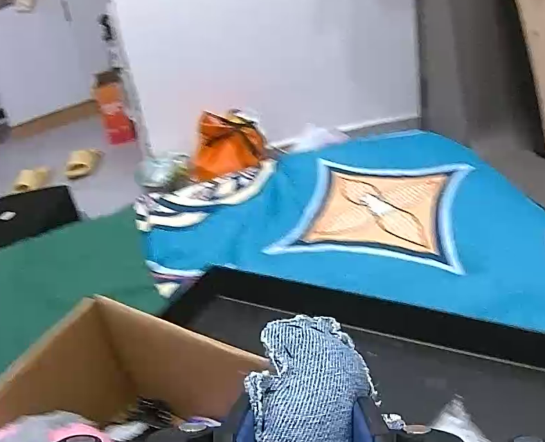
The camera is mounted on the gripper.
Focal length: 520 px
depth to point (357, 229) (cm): 49.4
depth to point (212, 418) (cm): 29.5
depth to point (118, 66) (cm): 161.8
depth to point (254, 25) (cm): 141.2
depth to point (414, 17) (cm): 150.4
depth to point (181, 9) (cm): 134.5
